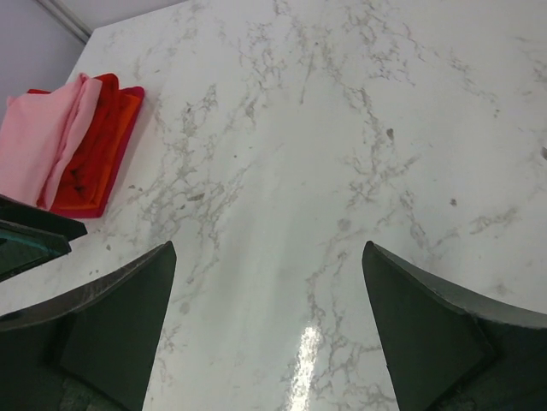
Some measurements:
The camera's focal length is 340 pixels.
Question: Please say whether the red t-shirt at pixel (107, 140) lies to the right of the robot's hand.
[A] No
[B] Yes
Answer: A

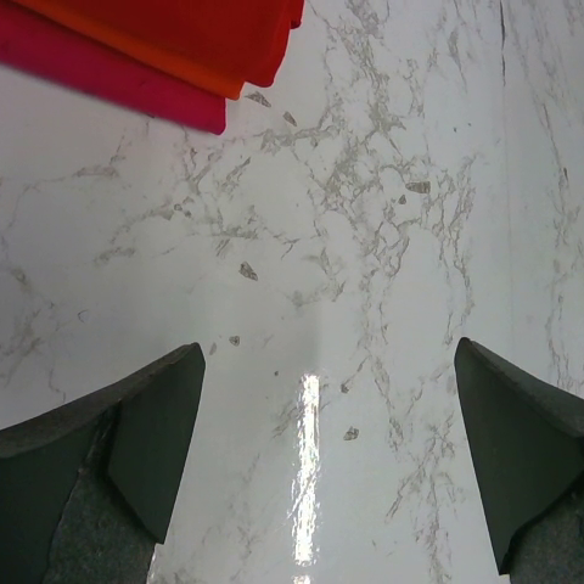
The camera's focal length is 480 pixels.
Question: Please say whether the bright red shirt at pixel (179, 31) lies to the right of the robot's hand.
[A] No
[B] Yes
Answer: A

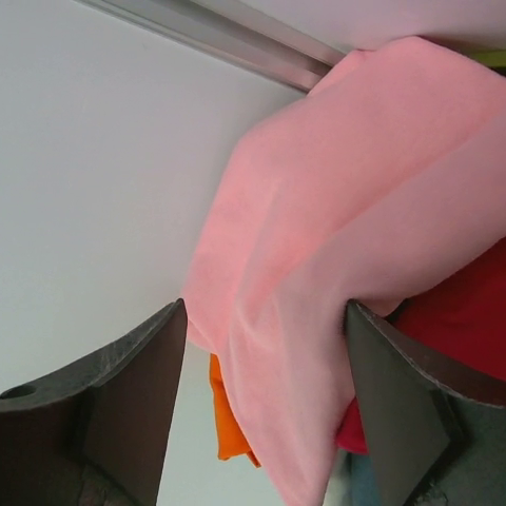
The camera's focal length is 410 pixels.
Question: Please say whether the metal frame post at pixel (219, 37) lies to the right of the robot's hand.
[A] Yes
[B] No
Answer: B

